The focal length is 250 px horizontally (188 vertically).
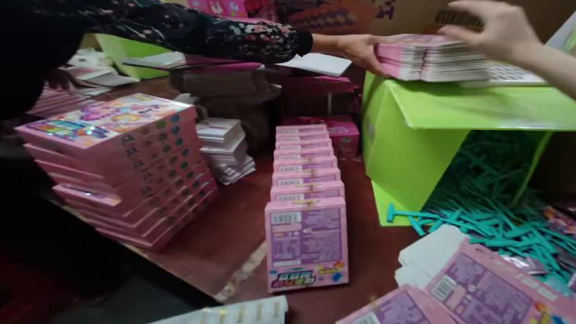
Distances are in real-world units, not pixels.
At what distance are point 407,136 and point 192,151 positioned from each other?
0.45 m

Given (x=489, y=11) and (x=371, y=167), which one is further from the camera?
(x=371, y=167)

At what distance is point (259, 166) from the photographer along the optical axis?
79.4 centimetres

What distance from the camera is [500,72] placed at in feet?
1.45

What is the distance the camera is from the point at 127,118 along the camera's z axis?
0.46 metres

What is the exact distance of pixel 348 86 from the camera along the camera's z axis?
0.78 m

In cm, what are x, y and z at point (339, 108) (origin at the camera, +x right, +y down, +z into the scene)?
(16.8, -22.6, 79.9)

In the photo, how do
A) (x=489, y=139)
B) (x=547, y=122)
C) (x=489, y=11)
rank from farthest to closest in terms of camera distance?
(x=489, y=139) → (x=547, y=122) → (x=489, y=11)

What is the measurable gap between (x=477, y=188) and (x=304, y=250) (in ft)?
1.52

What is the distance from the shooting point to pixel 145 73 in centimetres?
152.0

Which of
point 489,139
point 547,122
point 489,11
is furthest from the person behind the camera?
point 489,139

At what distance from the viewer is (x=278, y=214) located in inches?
18.26

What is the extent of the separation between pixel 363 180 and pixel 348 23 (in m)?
0.64

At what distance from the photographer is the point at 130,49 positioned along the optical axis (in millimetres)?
1340

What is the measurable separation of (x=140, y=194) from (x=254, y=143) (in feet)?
1.04

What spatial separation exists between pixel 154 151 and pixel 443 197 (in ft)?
2.08

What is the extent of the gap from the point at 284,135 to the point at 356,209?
0.29 m

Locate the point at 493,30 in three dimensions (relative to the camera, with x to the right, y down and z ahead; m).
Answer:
(0.241, -0.200, 0.225)

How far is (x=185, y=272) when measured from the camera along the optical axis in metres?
0.59

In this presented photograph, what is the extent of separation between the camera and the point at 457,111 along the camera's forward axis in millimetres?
360

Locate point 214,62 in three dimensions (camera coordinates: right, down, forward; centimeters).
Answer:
(-16.4, -29.1, 55.9)

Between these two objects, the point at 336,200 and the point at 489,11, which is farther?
the point at 336,200

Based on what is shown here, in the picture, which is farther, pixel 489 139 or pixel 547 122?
pixel 489 139
